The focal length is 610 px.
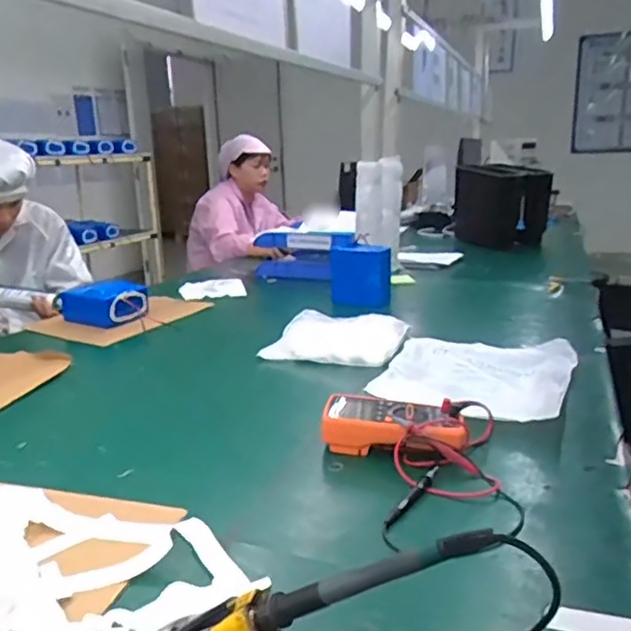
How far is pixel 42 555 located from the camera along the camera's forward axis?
58.9 cm

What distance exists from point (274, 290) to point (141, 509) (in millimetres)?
1011

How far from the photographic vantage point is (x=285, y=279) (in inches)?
64.96

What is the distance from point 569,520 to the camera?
25.07 inches

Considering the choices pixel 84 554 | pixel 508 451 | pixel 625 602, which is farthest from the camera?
pixel 508 451

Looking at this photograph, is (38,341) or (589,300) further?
(589,300)

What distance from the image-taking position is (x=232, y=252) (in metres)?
2.001

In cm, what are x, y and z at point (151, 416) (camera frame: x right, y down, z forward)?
(-31.0, 19.1, 114.6)

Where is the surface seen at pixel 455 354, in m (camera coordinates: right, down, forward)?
(0.240, 0.067, 1.050)

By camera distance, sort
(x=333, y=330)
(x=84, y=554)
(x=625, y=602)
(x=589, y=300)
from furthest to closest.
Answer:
1. (x=589, y=300)
2. (x=333, y=330)
3. (x=84, y=554)
4. (x=625, y=602)

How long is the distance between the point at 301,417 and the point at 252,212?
53.97 inches

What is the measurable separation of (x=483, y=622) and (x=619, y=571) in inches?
5.79

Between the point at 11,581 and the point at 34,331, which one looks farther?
the point at 34,331

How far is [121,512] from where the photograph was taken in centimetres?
66.3

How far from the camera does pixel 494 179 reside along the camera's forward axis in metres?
2.031

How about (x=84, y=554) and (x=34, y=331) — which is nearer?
(x=84, y=554)

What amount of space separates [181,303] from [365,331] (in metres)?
0.528

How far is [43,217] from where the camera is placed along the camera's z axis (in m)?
1.566

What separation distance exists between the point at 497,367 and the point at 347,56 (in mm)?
665

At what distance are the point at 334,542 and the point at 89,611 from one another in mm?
238

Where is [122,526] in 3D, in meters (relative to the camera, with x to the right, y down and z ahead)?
(-0.205, 0.223, 0.641)

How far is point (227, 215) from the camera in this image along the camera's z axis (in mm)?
2072

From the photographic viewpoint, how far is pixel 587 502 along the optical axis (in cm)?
67.9
